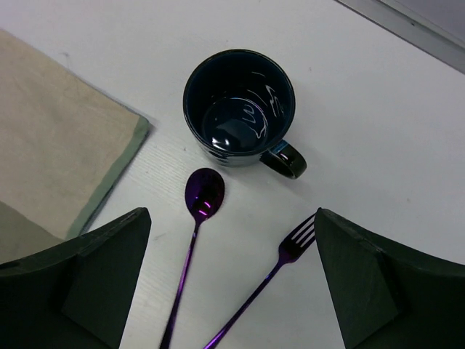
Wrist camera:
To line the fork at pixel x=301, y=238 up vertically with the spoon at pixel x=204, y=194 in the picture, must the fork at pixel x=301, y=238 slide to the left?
Yes
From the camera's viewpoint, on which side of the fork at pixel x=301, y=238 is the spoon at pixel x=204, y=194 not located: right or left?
Right
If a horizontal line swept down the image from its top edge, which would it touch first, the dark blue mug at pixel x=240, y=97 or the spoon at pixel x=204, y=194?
The dark blue mug
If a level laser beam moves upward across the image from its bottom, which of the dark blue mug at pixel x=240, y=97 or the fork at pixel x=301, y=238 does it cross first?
The fork
